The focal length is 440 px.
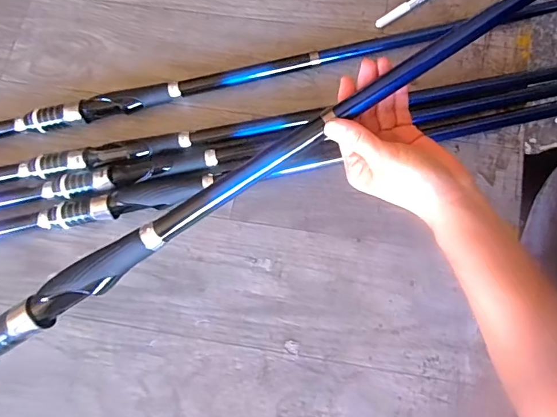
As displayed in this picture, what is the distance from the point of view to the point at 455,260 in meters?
0.322

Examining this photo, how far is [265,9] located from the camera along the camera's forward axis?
540mm

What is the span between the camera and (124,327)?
0.511m

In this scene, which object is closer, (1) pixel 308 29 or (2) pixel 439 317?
(2) pixel 439 317

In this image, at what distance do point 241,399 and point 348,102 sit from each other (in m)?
0.317

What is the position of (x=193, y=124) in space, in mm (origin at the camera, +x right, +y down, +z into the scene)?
(-97, -102, 532)

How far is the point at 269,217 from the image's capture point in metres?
0.500

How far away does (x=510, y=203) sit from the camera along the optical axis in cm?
44.0

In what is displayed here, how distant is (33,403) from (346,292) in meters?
0.335

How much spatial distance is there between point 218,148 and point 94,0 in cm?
27.7

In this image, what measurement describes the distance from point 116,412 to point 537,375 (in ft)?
1.329

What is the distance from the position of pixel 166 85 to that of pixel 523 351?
45.0 cm

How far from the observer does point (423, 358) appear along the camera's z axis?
0.443 m

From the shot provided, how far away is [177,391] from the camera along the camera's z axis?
0.490m

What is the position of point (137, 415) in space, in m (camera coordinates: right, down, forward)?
(-0.134, 0.202, 0.495)

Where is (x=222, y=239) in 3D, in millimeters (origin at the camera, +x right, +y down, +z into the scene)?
(-57, 31, 504)

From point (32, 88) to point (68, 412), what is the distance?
1.202 ft

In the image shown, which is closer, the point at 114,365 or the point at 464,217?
the point at 464,217

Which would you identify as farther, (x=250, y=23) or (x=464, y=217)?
(x=250, y=23)

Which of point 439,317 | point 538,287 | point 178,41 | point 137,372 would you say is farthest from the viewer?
point 178,41

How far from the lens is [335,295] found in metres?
0.471

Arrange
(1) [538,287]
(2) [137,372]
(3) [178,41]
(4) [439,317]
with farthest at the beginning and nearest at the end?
(3) [178,41]
(2) [137,372]
(4) [439,317]
(1) [538,287]

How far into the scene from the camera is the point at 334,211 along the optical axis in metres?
0.486
